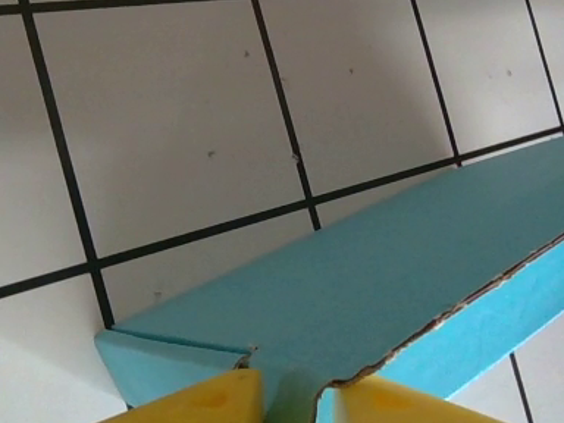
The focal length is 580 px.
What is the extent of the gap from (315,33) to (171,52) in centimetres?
7.5

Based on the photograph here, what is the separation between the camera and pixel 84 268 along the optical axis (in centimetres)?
21.6

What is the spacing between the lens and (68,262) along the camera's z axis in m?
0.214

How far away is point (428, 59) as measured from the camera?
0.315 meters

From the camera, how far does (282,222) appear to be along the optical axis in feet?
0.850

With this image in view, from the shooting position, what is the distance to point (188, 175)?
0.787ft

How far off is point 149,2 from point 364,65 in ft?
0.367

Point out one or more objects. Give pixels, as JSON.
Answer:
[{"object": "long turquoise panel", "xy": [438, 270]}]

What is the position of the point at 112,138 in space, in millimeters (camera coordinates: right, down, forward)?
(-66, -28, 226)

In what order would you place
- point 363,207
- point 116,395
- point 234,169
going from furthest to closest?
point 363,207 > point 234,169 > point 116,395

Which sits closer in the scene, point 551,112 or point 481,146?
point 481,146

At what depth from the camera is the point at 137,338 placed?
0.182 meters

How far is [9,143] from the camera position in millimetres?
208

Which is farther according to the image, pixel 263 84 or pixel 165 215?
pixel 263 84

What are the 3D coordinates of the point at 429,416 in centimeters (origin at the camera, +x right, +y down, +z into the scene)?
(1.9, 2.6, 7.4)

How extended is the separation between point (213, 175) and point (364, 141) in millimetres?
83

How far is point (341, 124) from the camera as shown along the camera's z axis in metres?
0.281

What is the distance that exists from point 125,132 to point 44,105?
31 mm
